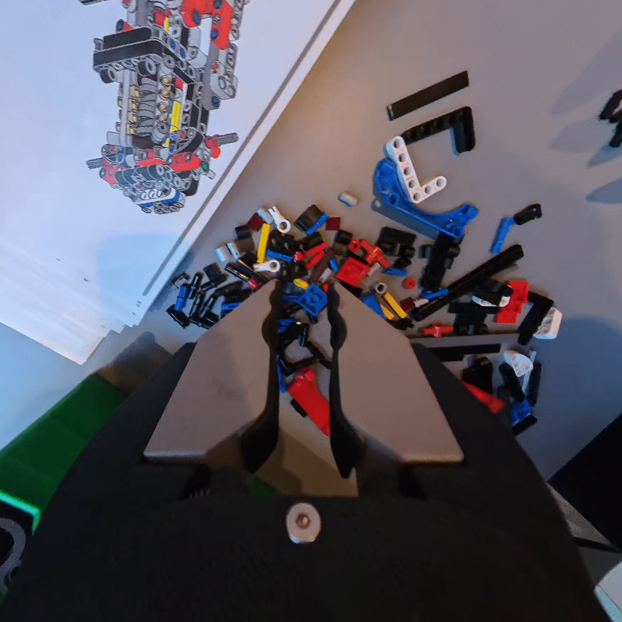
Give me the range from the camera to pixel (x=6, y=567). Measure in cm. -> 19.1 cm.
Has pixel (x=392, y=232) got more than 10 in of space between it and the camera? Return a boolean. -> False
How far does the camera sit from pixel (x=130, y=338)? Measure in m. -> 0.190 m.
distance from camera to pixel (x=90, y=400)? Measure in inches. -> 6.7 in.
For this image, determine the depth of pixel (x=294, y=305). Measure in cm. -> 19.7 cm.
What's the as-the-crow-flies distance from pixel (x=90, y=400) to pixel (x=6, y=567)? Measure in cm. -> 13.5 cm.
